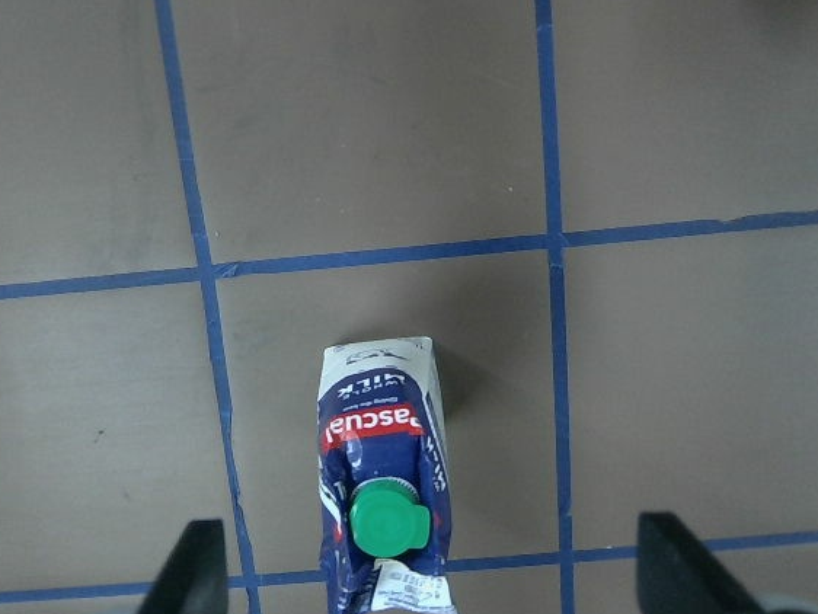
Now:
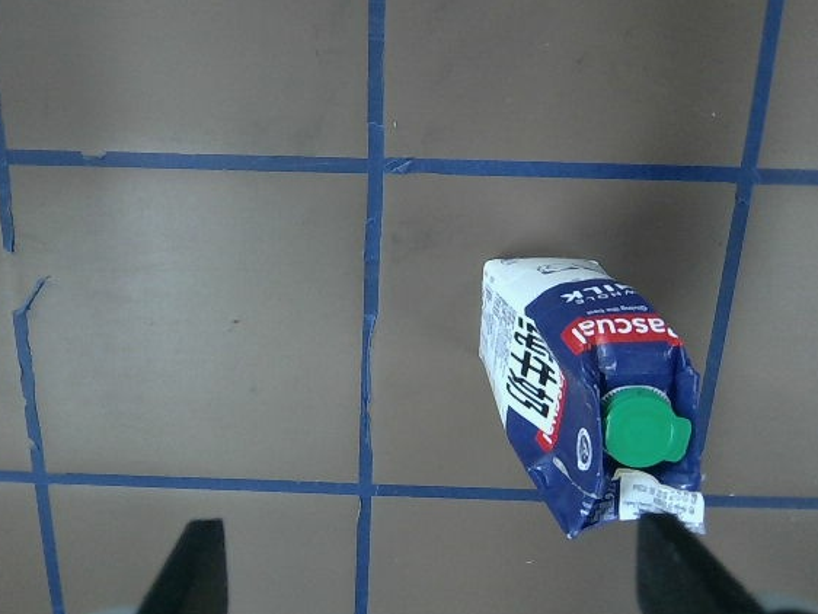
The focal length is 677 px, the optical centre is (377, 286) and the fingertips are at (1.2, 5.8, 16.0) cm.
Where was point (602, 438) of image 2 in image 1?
[348, 534]
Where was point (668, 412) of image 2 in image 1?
[405, 501]
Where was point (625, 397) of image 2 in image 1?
[366, 491]
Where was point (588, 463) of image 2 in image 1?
[345, 557]
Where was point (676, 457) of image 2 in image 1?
[420, 544]
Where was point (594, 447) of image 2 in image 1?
[344, 542]
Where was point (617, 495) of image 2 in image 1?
[375, 585]
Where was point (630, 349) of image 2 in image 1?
[375, 443]
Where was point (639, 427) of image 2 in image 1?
[381, 518]
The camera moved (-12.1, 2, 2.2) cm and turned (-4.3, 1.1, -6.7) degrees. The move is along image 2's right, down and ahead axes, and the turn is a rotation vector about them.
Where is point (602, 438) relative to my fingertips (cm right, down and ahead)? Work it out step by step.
Same point in image 1: (348, 534)
Lens distortion: small
With the camera's turn undone = (348, 534) rotated by (4.3, -1.1, 6.7) degrees = (311, 473)
Parallax in x = 311 - 602 = -291 px
Pixels from centre = 311 - 377 = -66 px
Depth = (focal length × move right - pixels from centre × move ahead) / parallax = (677 × (-12.1) - (-66) × 2.2) / (-291) = (-8191.7 - (-145.2)) / (-291) = -8046.5 / (-291) = 27.7 cm
Right of the camera = (x - centre x) × depth / focal length = (602 - 377) × 27.7 / 677 = 9.2 cm
Down from the camera = (y - centre y) × depth / focal length = (438 - 286) × 27.7 / 677 = 6.2 cm
From the fingertips = (right, down, depth) - fingertips = (9.2, 6.2, 27.7) - (1.2, 5.8, 16.0) = (8.0, 0.4, 11.7) cm
Is that point where the fingertips would close? no
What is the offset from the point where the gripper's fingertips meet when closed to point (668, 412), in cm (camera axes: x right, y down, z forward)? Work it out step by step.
Same point in image 1: (405, 501)
Lens distortion: small
With the camera's turn undone = (405, 501) rotated by (4.3, -1.1, 6.7) degrees = (370, 447)
Parallax in x = 370 - 668 = -298 px
Pixels from centre = 370 - 377 = -7 px
Depth = (focal length × move right - pixels from centre × move ahead) / parallax = (677 × (-12.1) - (-7) × 2.2) / (-298) = (-8191.7 - (-15.4)) / (-298) = -8176.3 / (-298) = 27.4 cm
Right of the camera = (x - centre x) × depth / focal length = (668 - 377) × 27.4 / 677 = 11.8 cm
Down from the camera = (y - centre y) × depth / focal length = (412 - 286) × 27.4 / 677 = 5.1 cm
From the fingertips = (right, down, depth) - fingertips = (11.8, 5.1, 27.4) - (1.2, 5.8, 16.0) = (10.6, -0.7, 11.4) cm
Is that point where the fingertips would close? no
